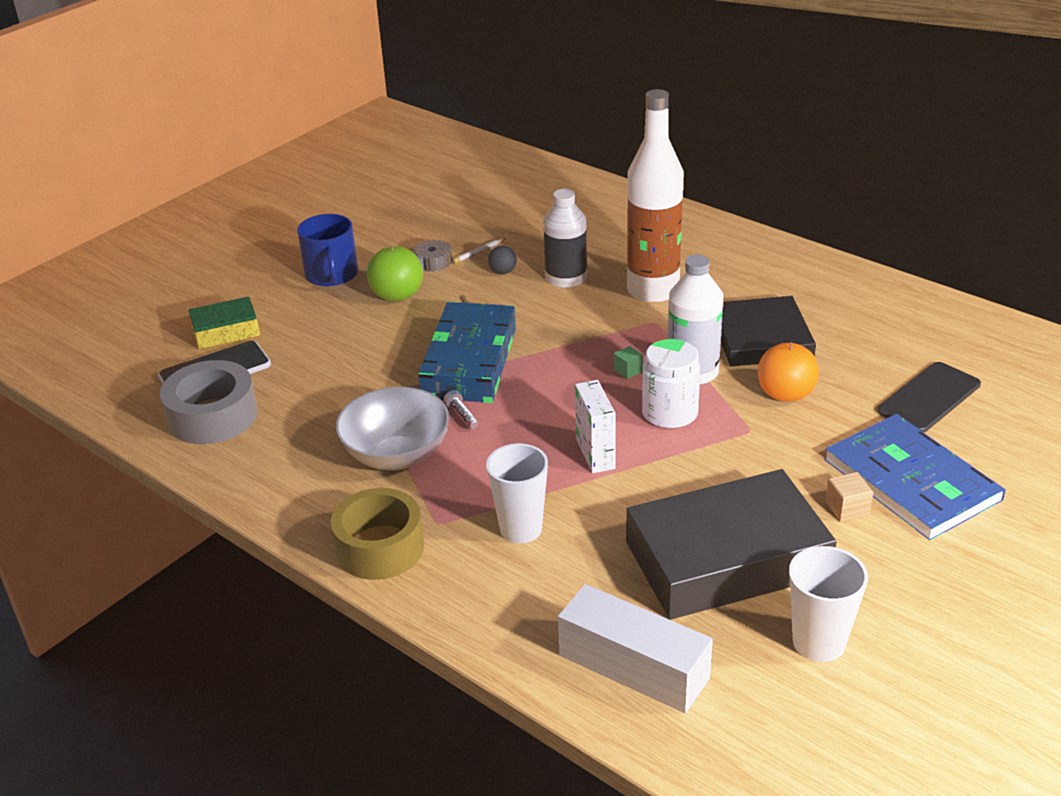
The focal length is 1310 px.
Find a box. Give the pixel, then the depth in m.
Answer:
(723, 541), 1.408 m

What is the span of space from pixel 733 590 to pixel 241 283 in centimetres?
94.1

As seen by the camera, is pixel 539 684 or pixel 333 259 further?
pixel 333 259

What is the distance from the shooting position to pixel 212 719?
7.216ft

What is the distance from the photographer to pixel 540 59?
14.260 ft

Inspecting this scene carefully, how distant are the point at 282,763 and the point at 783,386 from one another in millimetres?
1053

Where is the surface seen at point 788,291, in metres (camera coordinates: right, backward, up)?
(0.371, -1.892, 0.153)

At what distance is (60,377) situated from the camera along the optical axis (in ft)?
5.877

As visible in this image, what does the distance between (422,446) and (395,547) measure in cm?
22.3

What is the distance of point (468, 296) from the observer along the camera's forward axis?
191.3cm

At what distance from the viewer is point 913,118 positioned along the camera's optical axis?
389.6 centimetres

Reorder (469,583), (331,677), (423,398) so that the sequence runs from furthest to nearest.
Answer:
(331,677) > (423,398) > (469,583)

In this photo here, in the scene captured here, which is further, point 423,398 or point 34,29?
point 34,29

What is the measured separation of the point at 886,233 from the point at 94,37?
2.109 m

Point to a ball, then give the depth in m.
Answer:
(502, 260), 1.929 m

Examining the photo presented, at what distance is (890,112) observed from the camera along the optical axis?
154.73 inches

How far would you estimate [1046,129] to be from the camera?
12.479 ft

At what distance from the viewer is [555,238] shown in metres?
1.877

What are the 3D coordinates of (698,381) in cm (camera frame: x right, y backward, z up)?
(20.7, -162.4, 2.0)
